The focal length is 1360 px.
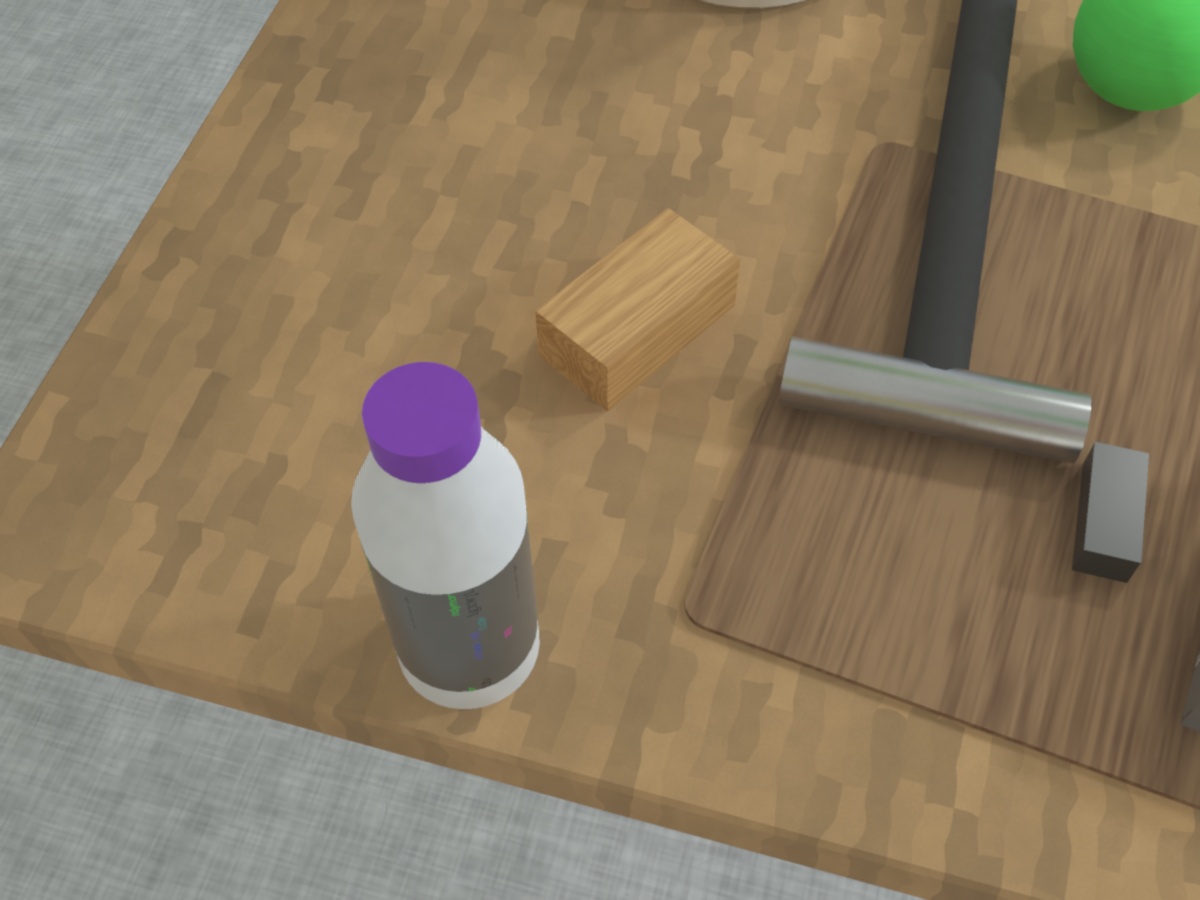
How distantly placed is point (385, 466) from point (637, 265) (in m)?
0.202

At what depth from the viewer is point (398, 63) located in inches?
24.95

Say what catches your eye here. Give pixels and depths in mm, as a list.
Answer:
- bottle (446, 538): 370 mm

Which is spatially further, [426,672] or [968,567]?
[968,567]

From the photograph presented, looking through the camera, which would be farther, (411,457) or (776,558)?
(776,558)

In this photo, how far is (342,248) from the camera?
1.876 feet

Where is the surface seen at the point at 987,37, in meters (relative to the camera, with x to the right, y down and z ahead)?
(0.171, -0.182, 0.599)

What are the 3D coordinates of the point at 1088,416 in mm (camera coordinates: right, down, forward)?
(175, -12, 488)

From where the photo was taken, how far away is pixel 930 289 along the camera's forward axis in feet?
1.718

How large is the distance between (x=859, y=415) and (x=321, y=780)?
906 millimetres

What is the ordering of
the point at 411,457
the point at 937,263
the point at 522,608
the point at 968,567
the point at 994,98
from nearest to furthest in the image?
the point at 411,457
the point at 522,608
the point at 968,567
the point at 937,263
the point at 994,98

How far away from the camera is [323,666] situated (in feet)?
1.536

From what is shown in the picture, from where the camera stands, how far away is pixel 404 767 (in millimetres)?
1279

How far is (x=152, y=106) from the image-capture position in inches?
69.57

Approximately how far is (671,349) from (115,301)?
229 millimetres

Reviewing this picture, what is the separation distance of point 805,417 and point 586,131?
17.9 centimetres

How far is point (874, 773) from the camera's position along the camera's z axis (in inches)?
17.56

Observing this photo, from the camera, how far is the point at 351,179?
59.4 cm
